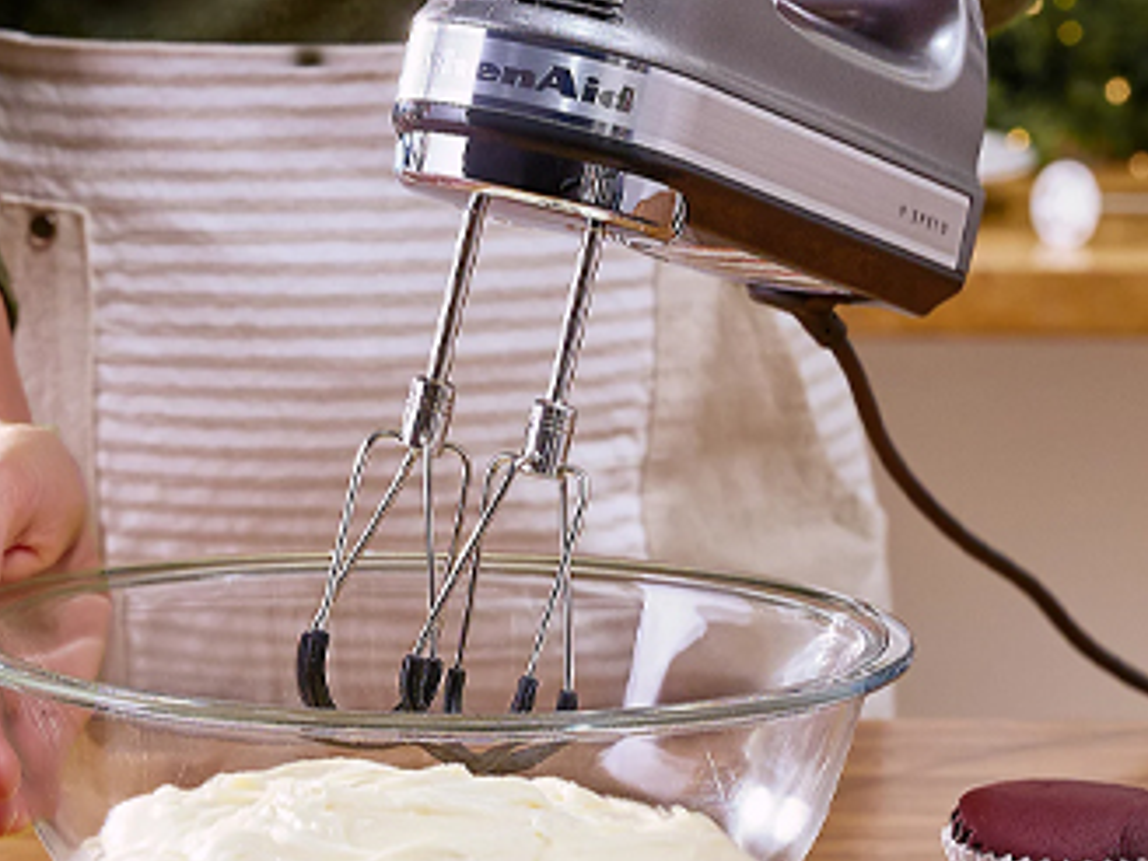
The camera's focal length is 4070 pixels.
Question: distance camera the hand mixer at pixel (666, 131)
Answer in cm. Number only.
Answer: 118.8

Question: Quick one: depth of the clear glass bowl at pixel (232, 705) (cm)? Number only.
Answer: 117.8

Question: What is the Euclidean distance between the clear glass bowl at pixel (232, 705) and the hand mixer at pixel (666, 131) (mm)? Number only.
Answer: 209

